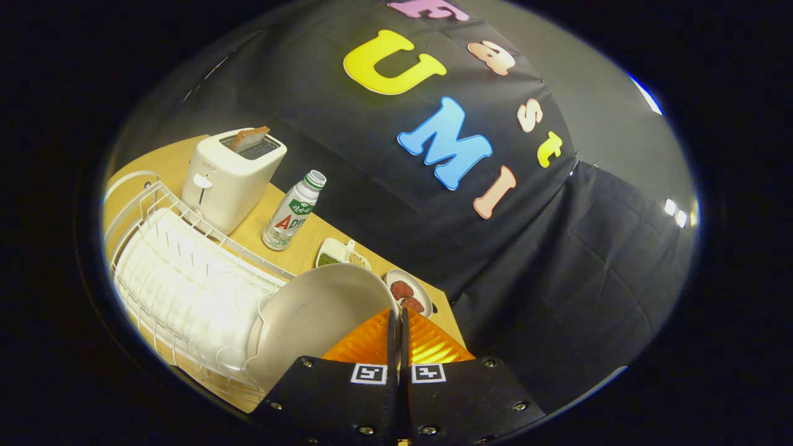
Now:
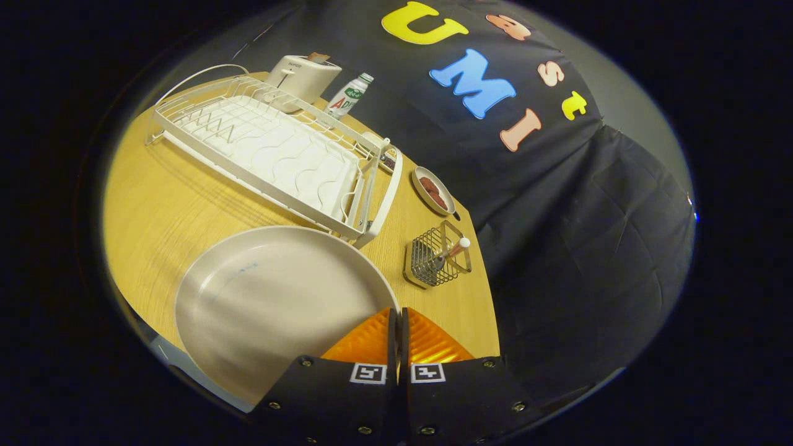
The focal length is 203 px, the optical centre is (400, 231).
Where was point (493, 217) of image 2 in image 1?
[468, 285]
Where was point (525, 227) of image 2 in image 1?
[503, 290]
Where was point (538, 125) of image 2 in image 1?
[512, 183]
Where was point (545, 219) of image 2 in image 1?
[523, 280]
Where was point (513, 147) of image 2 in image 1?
[487, 214]
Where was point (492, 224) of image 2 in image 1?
[469, 292]
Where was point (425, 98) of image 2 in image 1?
[393, 173]
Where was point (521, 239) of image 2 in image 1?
[499, 303]
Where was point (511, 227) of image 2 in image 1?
[488, 292]
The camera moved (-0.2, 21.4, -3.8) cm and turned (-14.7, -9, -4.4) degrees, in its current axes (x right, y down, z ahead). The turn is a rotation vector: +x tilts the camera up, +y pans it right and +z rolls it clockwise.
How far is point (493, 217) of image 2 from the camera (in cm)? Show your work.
In image 1: (468, 285)
Lens distortion: too large to triangulate
Estimated depth ≈ 114.3 cm
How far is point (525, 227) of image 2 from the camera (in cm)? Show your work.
In image 1: (503, 290)
Lens distortion: too large to triangulate
Estimated depth ≈ 102.9 cm
